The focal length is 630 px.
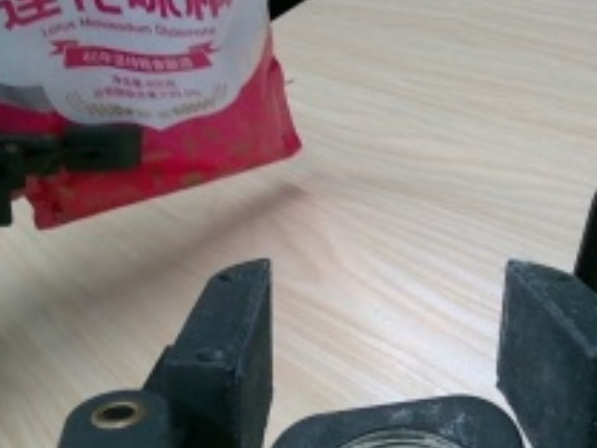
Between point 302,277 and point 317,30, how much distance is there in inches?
12.37

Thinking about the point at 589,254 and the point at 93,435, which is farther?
the point at 589,254

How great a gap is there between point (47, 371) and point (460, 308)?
0.748ft

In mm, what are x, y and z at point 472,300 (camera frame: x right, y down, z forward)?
(86, 38, 302)

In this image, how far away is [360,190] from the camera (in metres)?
0.39

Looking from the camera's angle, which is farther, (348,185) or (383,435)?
(348,185)

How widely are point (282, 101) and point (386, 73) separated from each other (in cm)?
15.0

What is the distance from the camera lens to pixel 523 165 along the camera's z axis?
1.204 feet

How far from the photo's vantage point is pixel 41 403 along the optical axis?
0.33 m

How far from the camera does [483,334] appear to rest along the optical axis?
0.938 feet

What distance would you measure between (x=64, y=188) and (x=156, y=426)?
284 mm

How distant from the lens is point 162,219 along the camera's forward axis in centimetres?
42.8

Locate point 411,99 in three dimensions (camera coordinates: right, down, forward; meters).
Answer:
(0.083, -0.090, 0.456)

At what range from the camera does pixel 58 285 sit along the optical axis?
1.332 ft

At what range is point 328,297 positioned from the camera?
33.2cm

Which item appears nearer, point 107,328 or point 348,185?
point 107,328

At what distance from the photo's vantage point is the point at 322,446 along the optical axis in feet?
0.57

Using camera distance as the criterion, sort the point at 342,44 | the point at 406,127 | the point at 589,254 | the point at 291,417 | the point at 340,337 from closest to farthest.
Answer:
the point at 589,254 < the point at 291,417 < the point at 340,337 < the point at 406,127 < the point at 342,44

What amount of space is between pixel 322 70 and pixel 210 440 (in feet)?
1.57

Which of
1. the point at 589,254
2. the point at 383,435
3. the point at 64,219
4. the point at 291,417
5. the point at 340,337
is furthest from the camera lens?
the point at 64,219

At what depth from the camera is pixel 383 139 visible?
42.7cm

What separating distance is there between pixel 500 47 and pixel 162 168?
0.28 m

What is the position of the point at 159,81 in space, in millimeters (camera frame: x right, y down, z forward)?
(-66, -68, 310)
